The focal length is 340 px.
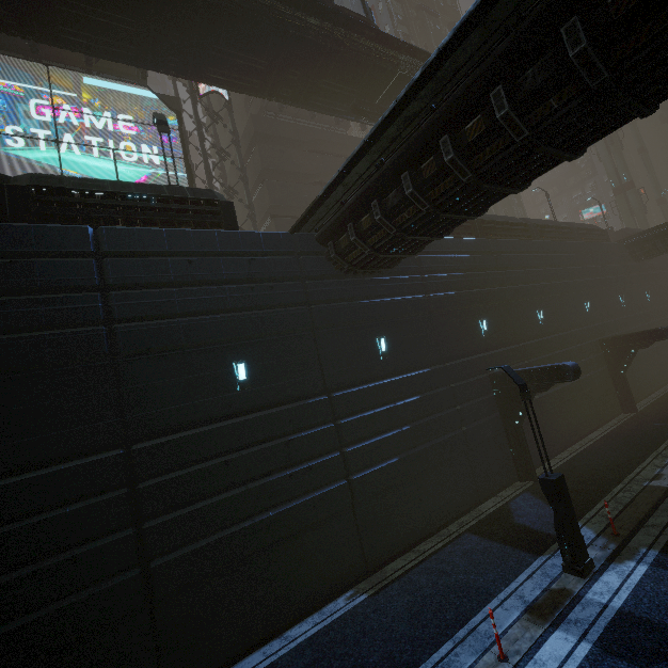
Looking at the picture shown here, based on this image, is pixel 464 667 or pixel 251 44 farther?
pixel 251 44

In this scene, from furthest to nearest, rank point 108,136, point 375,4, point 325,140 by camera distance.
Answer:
1. point 375,4
2. point 325,140
3. point 108,136

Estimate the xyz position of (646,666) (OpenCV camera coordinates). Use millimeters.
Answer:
(5764, 6136, 6325)

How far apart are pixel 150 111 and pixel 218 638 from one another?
1057 inches

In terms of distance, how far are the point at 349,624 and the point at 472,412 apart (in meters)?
9.23

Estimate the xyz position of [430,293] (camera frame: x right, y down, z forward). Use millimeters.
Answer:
(4388, -1821, 15501)

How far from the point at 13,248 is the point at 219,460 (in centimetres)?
734

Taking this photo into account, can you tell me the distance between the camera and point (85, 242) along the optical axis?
9.06 m

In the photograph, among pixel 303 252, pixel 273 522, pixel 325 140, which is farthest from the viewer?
pixel 325 140

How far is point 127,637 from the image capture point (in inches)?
311

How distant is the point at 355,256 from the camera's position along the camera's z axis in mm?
11850

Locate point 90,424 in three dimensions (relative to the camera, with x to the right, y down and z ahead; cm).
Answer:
(-601, 222, 843)

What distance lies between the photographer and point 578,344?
2150cm

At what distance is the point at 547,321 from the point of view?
20.3 metres

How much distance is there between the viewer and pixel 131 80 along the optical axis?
23.1 m

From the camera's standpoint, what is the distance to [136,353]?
361 inches

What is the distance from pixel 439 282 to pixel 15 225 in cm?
1474

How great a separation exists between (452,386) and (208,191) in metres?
12.5

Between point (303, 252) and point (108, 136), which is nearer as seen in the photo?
point (303, 252)

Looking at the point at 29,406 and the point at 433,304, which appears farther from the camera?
the point at 433,304

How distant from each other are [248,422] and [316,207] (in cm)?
725

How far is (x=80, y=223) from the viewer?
9592 mm

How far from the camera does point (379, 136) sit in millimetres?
8608
